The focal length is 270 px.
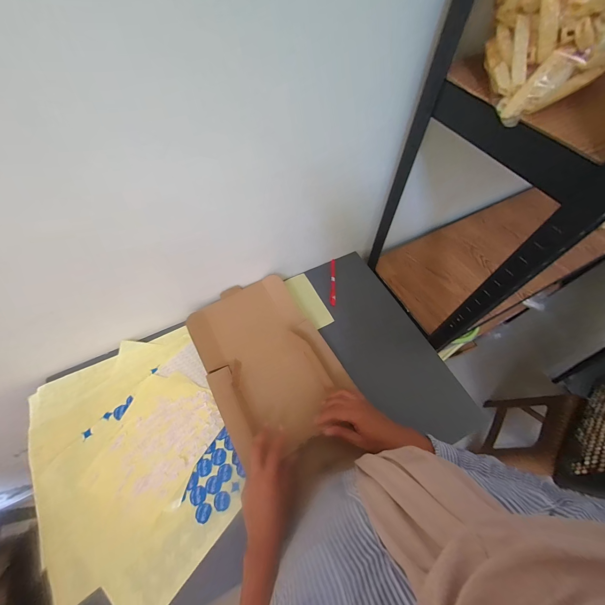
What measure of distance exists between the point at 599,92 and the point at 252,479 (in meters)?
0.72

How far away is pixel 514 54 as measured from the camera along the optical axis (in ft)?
0.99

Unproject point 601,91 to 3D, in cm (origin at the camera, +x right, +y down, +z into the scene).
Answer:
(39.3, -27.7, 35.5)

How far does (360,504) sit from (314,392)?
10.31 inches

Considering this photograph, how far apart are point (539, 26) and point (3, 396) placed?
4.626ft

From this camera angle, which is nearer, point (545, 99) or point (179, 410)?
point (545, 99)

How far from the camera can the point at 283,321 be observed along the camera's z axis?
60.5 centimetres

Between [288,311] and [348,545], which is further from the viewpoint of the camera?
[288,311]

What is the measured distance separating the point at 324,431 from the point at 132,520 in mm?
366

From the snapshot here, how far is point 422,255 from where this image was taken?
78.2 centimetres

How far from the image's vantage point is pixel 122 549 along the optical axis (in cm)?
44.7

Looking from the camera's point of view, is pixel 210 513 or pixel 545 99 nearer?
pixel 545 99

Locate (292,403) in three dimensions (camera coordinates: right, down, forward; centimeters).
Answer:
(-2.0, 19.9, 53.1)

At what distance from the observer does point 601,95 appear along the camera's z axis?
0.35 m

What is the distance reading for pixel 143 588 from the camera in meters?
0.43

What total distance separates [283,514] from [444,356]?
82.3 cm

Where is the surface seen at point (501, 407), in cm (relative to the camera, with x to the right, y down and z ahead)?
(83.3, 43.8, 113.4)

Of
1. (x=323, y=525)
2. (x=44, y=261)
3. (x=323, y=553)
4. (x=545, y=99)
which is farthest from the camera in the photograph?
(x=44, y=261)

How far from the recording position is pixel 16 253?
860mm

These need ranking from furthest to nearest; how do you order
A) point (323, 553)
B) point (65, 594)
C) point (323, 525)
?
point (65, 594) > point (323, 525) > point (323, 553)

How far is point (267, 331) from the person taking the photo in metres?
0.60

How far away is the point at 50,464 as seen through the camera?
1.619 feet
